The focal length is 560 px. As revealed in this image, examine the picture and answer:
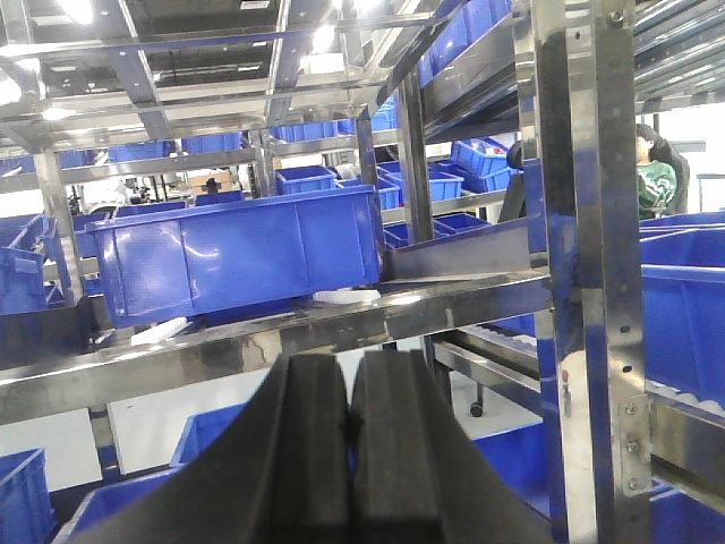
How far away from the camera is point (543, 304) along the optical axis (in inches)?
23.16

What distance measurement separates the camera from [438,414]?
3.62 inches

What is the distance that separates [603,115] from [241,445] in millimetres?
615

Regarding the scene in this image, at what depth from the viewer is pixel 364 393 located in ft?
0.32

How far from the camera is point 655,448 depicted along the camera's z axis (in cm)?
66.9

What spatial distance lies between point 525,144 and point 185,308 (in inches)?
22.51

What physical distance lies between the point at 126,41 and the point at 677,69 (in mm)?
1076

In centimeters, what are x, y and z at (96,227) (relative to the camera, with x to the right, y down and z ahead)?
(-39.0, -3.2, 86.6)

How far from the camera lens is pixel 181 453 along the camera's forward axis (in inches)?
39.61

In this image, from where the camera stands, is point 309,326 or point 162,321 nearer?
point 309,326

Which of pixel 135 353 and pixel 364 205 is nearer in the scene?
pixel 135 353

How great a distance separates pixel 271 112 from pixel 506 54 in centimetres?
44.6

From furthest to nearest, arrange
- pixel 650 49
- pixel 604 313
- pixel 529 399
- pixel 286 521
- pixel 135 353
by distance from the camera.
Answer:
pixel 650 49 → pixel 529 399 → pixel 604 313 → pixel 135 353 → pixel 286 521

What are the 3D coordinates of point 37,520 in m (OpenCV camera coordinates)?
(-0.611, 0.535, 1.099)

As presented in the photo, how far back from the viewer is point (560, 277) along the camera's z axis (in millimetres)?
588

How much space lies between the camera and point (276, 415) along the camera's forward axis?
91 millimetres

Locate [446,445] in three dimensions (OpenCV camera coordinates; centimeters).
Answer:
(1.4, 3.0, 8.4)

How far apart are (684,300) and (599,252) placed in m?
0.16

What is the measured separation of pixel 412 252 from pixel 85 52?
2.056 ft

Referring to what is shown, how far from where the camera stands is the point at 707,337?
0.67 metres

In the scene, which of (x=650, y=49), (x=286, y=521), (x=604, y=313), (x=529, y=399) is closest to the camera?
(x=286, y=521)

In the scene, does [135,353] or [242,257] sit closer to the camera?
[135,353]

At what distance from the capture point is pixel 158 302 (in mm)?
880
